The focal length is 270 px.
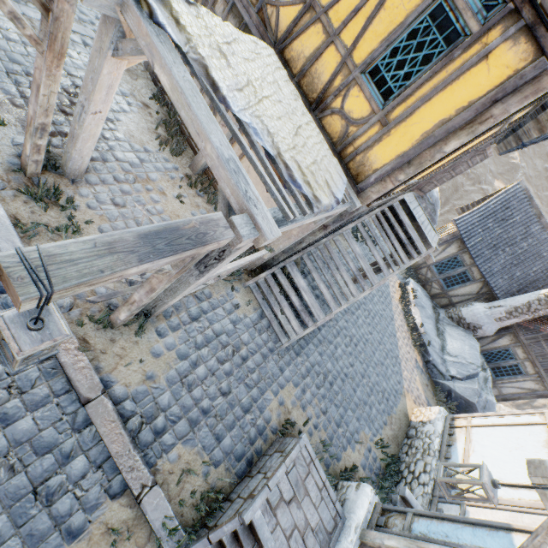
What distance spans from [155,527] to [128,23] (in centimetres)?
593

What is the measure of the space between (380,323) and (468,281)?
23.8 feet

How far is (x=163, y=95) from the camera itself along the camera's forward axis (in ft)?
23.0

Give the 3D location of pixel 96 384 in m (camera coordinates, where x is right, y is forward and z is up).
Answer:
(-2.43, 3.75, -1.50)

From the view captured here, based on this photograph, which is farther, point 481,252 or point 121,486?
point 481,252

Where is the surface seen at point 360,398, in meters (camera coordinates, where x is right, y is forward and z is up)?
(2.46, 7.77, -3.53)

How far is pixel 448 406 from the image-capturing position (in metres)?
11.2

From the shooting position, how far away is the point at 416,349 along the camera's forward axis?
1177 cm

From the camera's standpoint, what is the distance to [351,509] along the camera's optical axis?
16.2 ft

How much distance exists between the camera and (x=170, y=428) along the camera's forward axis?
4199 millimetres

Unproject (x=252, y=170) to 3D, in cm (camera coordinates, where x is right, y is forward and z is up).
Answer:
(-50, 630, 237)

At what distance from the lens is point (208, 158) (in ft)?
9.16

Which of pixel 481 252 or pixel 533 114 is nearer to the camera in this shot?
pixel 533 114

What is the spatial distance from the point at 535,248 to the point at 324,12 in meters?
15.3

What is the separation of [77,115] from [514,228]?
17487 millimetres

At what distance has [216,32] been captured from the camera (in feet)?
11.8

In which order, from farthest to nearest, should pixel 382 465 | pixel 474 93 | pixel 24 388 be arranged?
pixel 382 465 → pixel 474 93 → pixel 24 388

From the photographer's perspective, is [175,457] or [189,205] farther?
[189,205]

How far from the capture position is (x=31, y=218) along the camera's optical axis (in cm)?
405

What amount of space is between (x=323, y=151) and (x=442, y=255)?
511 inches

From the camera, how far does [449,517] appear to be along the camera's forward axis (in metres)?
4.25

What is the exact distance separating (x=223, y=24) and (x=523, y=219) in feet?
53.2

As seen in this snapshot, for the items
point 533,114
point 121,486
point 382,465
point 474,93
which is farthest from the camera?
point 382,465
